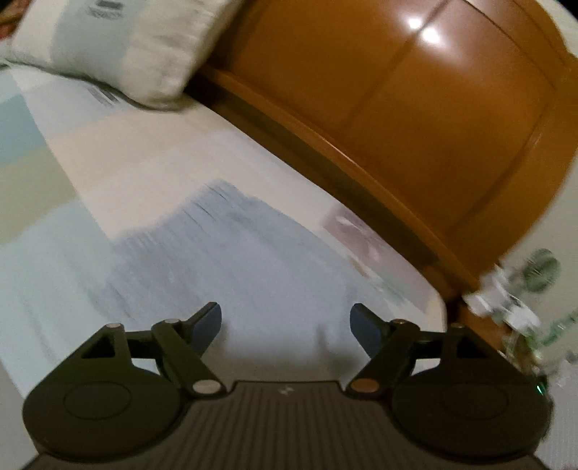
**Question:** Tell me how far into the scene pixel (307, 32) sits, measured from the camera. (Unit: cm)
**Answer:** Depth: 35.7 cm.

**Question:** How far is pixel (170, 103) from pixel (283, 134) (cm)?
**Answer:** Around 21.0 cm.

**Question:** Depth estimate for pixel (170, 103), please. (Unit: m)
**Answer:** It's roughly 0.390 m from the lens.

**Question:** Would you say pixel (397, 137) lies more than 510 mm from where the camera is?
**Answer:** no

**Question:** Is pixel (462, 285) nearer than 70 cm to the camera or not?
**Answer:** yes

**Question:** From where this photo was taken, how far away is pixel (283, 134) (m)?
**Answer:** The camera is 0.451 m from pixel (283, 134).

